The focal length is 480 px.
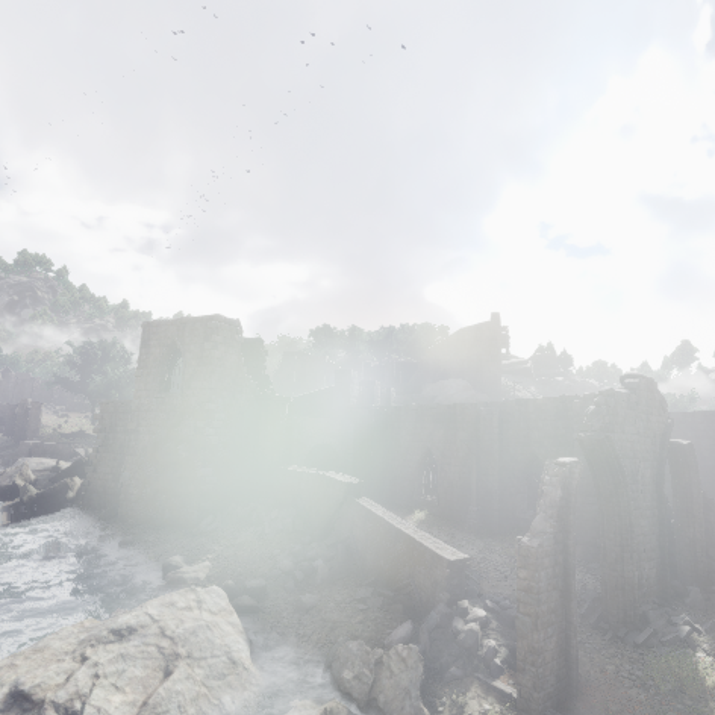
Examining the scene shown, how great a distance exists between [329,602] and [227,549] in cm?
683

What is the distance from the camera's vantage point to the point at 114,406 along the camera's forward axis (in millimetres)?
32445

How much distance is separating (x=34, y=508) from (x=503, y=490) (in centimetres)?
2831

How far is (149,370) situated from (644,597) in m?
26.6

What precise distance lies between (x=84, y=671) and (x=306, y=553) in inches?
394

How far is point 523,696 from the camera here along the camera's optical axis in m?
10.8

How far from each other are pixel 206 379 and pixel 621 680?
22352 mm

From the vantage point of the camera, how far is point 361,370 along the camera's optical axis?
68999 mm

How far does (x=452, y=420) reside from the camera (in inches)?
1125

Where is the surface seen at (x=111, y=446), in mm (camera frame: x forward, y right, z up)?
(31921, -15205, -5628)

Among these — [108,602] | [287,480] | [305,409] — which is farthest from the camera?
[305,409]

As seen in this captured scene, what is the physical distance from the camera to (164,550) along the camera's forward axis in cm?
2335

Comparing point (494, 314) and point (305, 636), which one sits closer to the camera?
point (305, 636)

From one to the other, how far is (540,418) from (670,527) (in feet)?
24.1

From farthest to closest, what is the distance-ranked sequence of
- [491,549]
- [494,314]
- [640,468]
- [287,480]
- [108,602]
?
[494,314] > [287,480] > [491,549] > [108,602] > [640,468]

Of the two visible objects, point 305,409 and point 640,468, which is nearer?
point 640,468

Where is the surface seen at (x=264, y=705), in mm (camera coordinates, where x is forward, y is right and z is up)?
(12861, -2360, -9053)

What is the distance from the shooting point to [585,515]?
2095 cm

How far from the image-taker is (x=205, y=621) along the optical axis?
13.7m

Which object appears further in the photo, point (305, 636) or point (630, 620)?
point (305, 636)

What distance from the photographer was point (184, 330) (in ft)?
93.6

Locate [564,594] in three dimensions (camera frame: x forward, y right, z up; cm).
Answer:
(1149, 511, -587)

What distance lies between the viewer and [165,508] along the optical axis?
87.8ft
